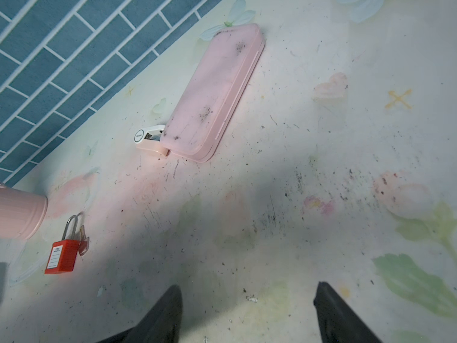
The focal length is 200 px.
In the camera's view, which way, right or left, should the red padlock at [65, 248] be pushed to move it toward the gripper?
right
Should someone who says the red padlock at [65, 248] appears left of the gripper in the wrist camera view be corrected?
no
